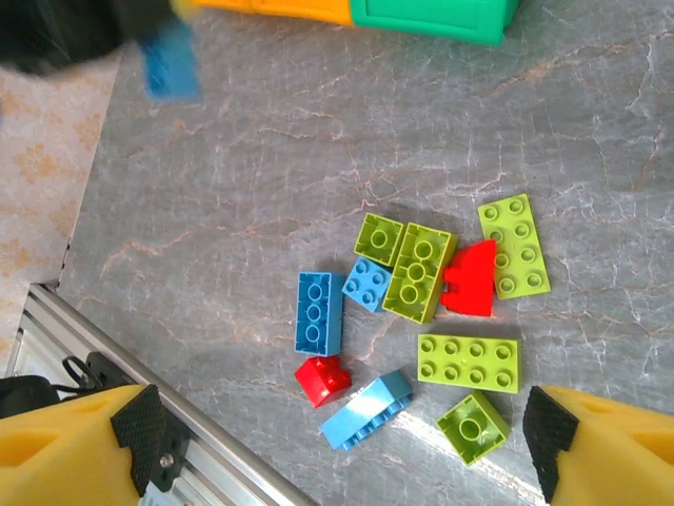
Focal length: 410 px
What's the spatial distance between the lime brick at <520, 276> and the small blue brick at <387, 395>? Answer in a sentence. The small blue brick at <387, 395> lies at a distance from the lime brick at <520, 276> of about 0.116 m.
Teleop here, how wide is the lime brick at <520, 276> so I can set the jaws? Answer in a sentence. Side to side, the width of the lime brick at <520, 276> is about 0.025 m.
How much is the width of the small blue brick at <387, 395>? Answer in a sentence. The span of the small blue brick at <387, 395> from edge to edge is 0.025 m.
Distance of the lime brick at <520, 276> from the lens? Answer in a sentence. The lime brick at <520, 276> is at a depth of 0.259 m.
Along whichever side is longest, how long is the small blue brick at <387, 395>? Answer in a sentence. The maximum extent of the small blue brick at <387, 395> is roughly 0.071 m.
What size is the lime brick at <520, 276> along its longest edge? Answer in a sentence. From one end to the other, the lime brick at <520, 276> is roughly 0.062 m.
